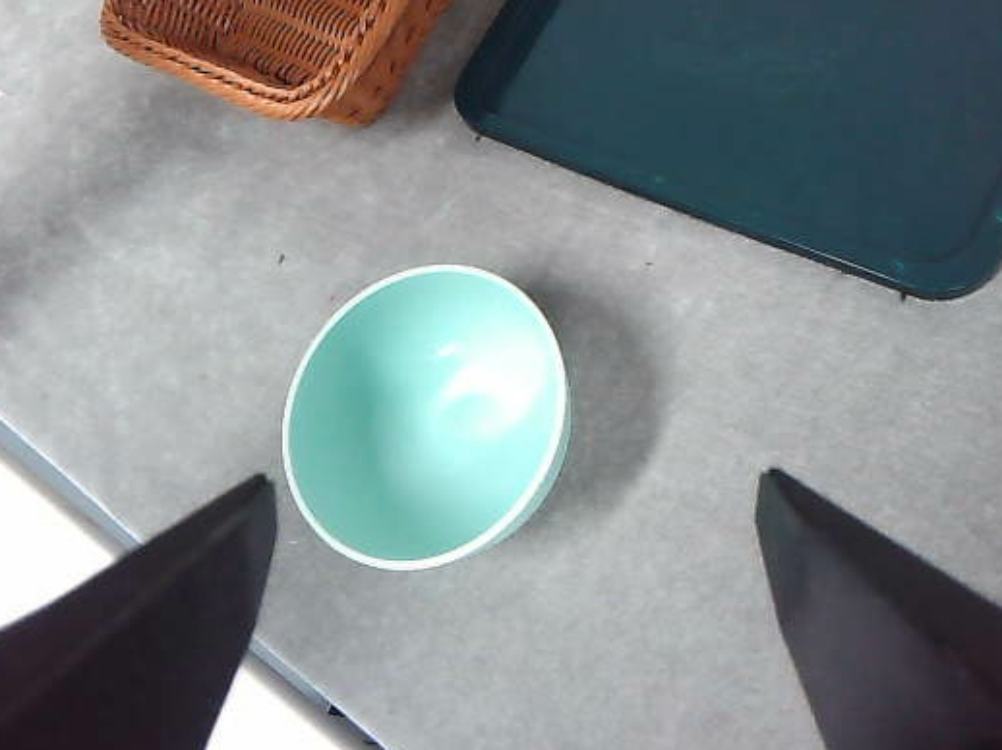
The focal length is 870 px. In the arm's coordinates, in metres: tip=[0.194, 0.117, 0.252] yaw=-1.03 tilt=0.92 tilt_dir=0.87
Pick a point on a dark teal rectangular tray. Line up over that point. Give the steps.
Dark teal rectangular tray: at (792, 70)
Going straight down, the gripper lands at: (759, 652)
Offset right in the image ≈ 0.046 m
Offset up in the image ≈ 0.240 m
Image right, in the arm's axes = (cos(yaw), sin(yaw)) = (cos(-1.03), sin(-1.03)) = (0.515, -0.857)
Image up, in the arm's axes = (-sin(yaw), cos(yaw)) = (0.857, 0.515)
Move = offset right · image right + offset up · image up = 0.046 · (0.515, -0.857) + 0.240 · (0.857, 0.515) = (0.229, 0.084) m
Goal = tip + move = (0.194, 0.117) + (0.229, 0.084) = (0.423, 0.201) m
Distance to move = √(0.229² + 0.084²) = 0.244 m
Lined up to begin with (within 0.02 m)? 0.244 ≥ 0.02, so no
